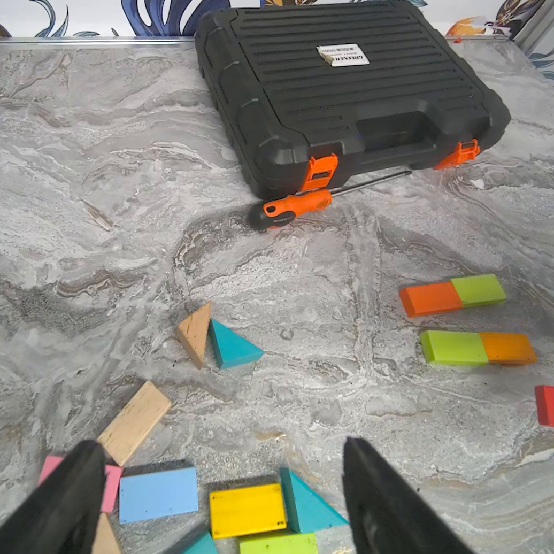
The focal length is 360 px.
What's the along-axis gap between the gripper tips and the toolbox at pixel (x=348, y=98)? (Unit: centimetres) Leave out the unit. 41.7
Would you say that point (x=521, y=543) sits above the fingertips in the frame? no
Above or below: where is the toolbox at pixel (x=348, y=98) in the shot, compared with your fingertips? above
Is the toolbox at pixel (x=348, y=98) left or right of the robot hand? right
